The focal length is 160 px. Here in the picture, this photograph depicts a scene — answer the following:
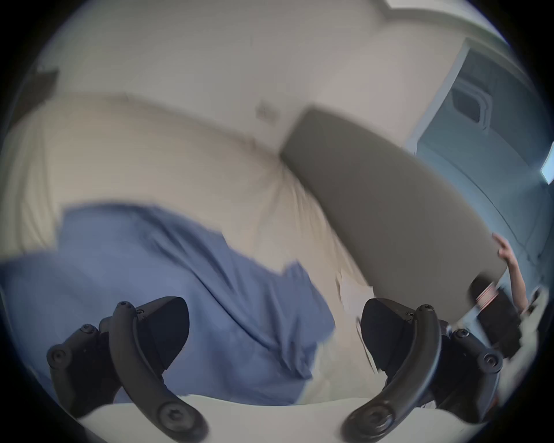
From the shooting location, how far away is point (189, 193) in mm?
398

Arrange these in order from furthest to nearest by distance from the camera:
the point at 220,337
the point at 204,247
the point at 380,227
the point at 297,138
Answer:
the point at 297,138
the point at 380,227
the point at 204,247
the point at 220,337

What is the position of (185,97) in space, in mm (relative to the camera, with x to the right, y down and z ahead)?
(-627, -854, 793)

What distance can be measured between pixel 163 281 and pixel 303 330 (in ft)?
0.900

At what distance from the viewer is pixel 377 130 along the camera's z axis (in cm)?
71.0

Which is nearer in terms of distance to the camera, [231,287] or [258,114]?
[231,287]

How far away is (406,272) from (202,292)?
24.90 inches

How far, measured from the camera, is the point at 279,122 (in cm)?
114.3

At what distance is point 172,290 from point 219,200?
0.299 m

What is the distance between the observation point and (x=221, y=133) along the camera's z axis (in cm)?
97.2

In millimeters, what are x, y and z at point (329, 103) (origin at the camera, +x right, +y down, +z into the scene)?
(423, -966, 1059)

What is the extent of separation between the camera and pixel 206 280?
0.255 meters

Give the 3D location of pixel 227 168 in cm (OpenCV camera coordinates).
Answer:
(-20.6, -22.1, 63.4)

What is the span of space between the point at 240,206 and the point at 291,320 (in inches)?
13.76

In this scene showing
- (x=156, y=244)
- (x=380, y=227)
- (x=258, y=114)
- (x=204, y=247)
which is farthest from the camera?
(x=258, y=114)

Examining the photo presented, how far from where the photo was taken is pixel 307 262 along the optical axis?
1.587ft

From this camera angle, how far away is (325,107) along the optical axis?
1097 mm

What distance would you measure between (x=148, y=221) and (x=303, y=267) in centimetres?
40.4

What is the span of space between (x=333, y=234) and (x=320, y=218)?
11.1cm

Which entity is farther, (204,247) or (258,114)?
(258,114)

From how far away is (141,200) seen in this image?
11.24 inches

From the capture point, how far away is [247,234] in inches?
16.58

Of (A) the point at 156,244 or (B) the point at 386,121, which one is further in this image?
(B) the point at 386,121
